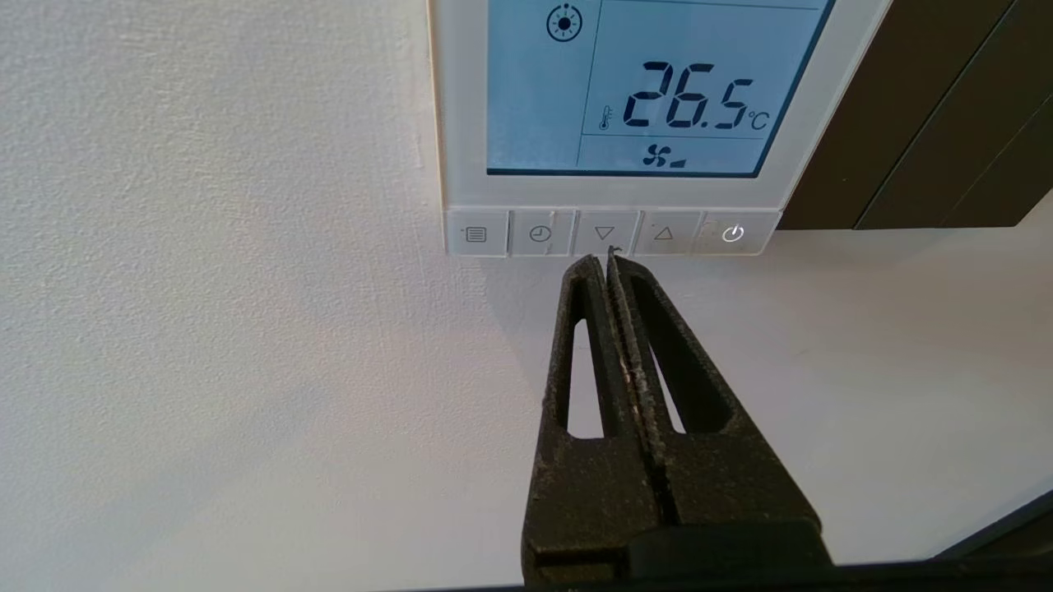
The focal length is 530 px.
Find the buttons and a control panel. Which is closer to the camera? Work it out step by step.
Buttons: at (609, 233), depth ≈ 12.8 cm
Control panel: at (461, 123), depth ≈ 10.4 cm
Depths: 10.4 < 12.8
Answer: control panel
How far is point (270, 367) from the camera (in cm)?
18.4
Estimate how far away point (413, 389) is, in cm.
20.1
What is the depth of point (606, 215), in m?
0.124
